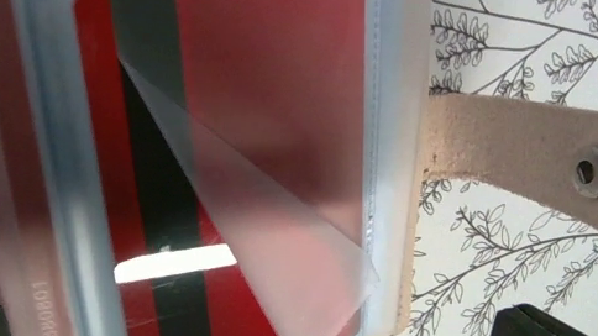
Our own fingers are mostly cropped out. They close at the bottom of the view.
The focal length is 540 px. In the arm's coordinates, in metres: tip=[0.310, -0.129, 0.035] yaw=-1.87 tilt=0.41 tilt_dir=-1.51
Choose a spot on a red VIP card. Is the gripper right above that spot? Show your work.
Red VIP card: at (246, 43)
Where the gripper would land: (223, 287)
Error right in the picture ≈ 0.006 m
Error up in the picture ≈ 0.049 m
Picture right, in the arm's axes = (cos(yaw), sin(yaw)) = (cos(-1.87), sin(-1.87)) = (-0.295, -0.956)
Picture up, in the arm's axes = (-sin(yaw), cos(yaw)) = (0.956, -0.295)
Move = error right × picture right + error up × picture up = 0.006 × (-0.295, -0.956) + 0.049 × (0.956, -0.295) = (0.045, -0.020) m
Target = tip + move = (0.310, -0.129) + (0.045, -0.020) = (0.355, -0.149) m
Length of the move = √(0.045² + (-0.020)²) = 0.049 m
Lined up (within 0.02 m)? 0.049 ≥ 0.02, so no
